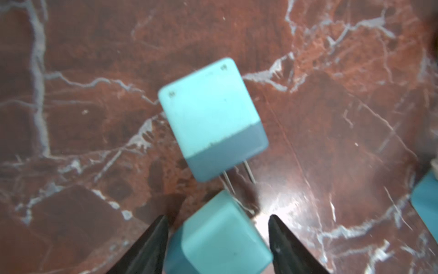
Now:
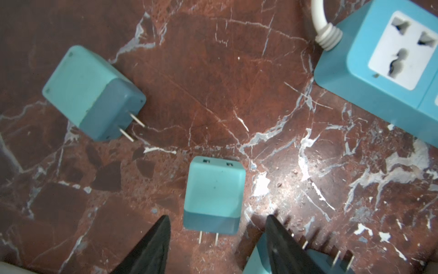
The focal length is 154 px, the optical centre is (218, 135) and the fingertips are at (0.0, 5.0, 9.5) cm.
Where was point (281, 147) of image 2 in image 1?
[356, 250]
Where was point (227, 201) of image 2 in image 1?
out of view
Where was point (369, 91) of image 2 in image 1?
out of view
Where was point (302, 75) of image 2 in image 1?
[401, 187]
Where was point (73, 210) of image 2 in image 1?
[93, 234]
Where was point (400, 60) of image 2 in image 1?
out of view
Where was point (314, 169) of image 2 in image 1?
out of view
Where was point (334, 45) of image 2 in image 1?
out of view
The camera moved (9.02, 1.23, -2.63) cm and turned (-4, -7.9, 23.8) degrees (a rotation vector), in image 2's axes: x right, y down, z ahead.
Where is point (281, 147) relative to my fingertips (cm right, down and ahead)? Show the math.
Same point in image 1: (356, 250)
Lens distortion: small
With the camera's turn undone = (356, 250) rotated by (4, 7.9, -23.8) degrees = (433, 175)
Shift in x = 433 − 281 = 152 px
Pixels from centre = 433 − 218 = 215 px
Depth = (focal length × move right − pixels from centre × move ahead) ÷ shift = (154 × 9.02 − 215 × (-2.63)) ÷ 152 = (1389.08 − (-565.45)) ÷ 152 = 1954.53 ÷ 152 = 12.9 cm
Right of the camera = (x − centre x) × depth ÷ focal length = (281 − 218) × 12.9 ÷ 154 = 5.3 cm
Down from the camera = (y − centre y) × depth ÷ focal length = (147 − 135) × 12.9 ÷ 154 = 1.0 cm
Offset = (right, down, depth) − fingertips = (5.3, 1.0, 12.9) − (0.0, 5.0, 9.5) = (5.3, -4.0, 3.4) cm
Is that point where the fingertips would close? no
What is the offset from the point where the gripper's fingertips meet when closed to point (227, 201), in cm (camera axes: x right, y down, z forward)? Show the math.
Same point in image 1: out of view, so can't triangulate
Depth by eye ≈ 10.5 cm
Right of the camera ≈ 0.6 cm
Down from the camera ≈ 4.2 cm
Offset = (right, down, depth) − fingertips = (0.6, 4.2, 10.5) − (0.0, 5.0, 9.5) = (0.6, -0.8, 1.0) cm
Is that point where the fingertips would close? maybe
